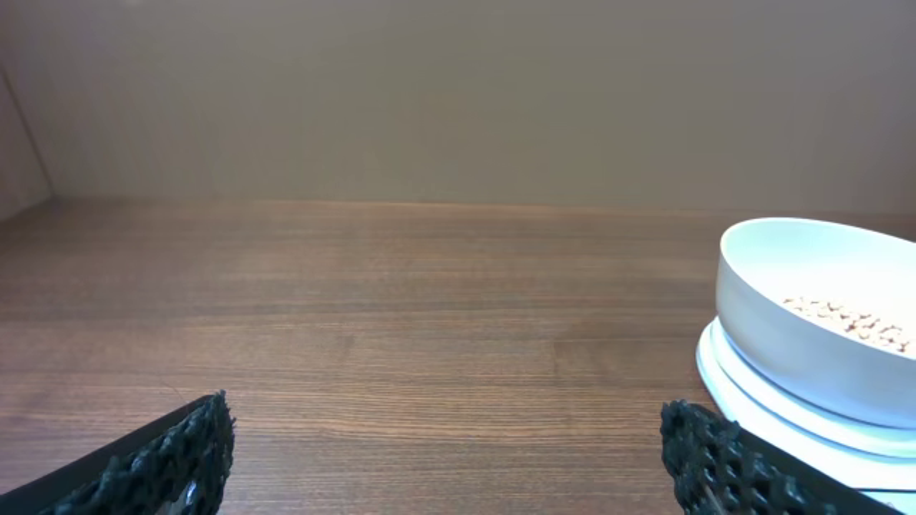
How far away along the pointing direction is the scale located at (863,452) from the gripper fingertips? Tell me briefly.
About 119 mm along the axis.
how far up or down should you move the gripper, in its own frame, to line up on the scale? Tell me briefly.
Offset is 145 mm down.
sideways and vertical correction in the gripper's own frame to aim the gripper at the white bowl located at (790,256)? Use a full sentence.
It's 258 mm to the right and 84 mm down in the gripper's frame.
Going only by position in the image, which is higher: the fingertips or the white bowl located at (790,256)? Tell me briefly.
The white bowl located at (790,256) is higher in the image.
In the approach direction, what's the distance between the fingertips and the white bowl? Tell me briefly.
252 mm forward.
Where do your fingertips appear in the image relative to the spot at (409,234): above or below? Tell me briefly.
In the image, the fingertips are below the spot at (409,234).
